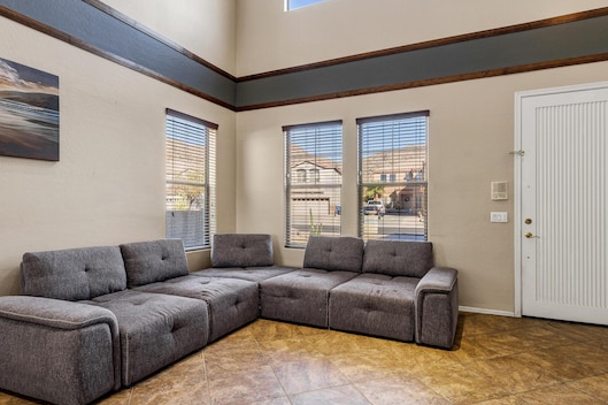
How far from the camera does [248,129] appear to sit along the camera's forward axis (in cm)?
519

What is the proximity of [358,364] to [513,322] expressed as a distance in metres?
1.96

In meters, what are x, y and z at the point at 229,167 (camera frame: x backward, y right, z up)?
(-5.11, -1.09, 0.50)

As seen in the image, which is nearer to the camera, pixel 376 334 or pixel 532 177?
pixel 376 334

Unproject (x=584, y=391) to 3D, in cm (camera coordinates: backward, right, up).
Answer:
(-216, 177, -120)

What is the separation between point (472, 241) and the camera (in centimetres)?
389

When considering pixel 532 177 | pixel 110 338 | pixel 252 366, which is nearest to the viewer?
pixel 110 338

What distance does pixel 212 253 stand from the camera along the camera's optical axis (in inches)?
177

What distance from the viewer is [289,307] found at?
3.53 m

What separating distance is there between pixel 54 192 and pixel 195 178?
1774mm

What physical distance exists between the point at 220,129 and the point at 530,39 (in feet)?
12.5

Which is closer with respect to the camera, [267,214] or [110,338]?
[110,338]

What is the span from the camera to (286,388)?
87.2 inches

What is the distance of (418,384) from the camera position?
227 centimetres

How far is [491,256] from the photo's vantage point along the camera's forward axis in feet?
12.5

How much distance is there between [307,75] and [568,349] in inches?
163

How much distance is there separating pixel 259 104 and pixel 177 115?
51.3 inches

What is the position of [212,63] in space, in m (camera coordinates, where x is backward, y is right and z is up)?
(-4.84, -1.25, 1.88)

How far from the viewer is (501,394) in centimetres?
214

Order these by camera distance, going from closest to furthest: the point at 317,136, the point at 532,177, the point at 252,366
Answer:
1. the point at 252,366
2. the point at 532,177
3. the point at 317,136

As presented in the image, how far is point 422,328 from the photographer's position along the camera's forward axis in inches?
115

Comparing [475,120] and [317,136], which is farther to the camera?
[317,136]

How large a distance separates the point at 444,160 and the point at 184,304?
316 centimetres
